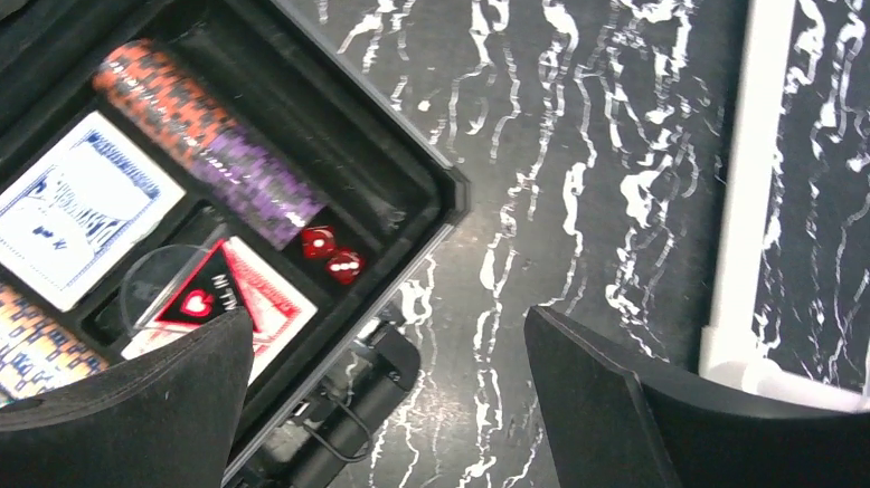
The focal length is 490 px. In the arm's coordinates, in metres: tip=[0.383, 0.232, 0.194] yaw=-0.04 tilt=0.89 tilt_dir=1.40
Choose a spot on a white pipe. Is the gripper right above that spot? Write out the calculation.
White pipe: pixel (736, 366)
Spot straight below the gripper: (354, 289)
Offset right in the image ≈ 0.268 m
Offset up in the image ≈ -0.059 m
Image right, in the arm's axes = (cos(yaw), sin(yaw)) = (cos(-0.04), sin(-0.04)) = (0.999, -0.040)
Image up, in the arm's axes = (-sin(yaw), cos(yaw)) = (0.040, 0.999)
Move = offset right · image right + offset up · image up = 0.268 · (0.999, -0.040) + (-0.059) · (0.040, 0.999) = (0.265, -0.070) m
Target = tip + move = (0.383, 0.232) + (0.265, -0.070) = (0.648, 0.162) m
Length of the move = √(0.265² + (-0.070)²) = 0.274 m
Lined up (within 0.02 m)? 0.274 ≥ 0.02, so no
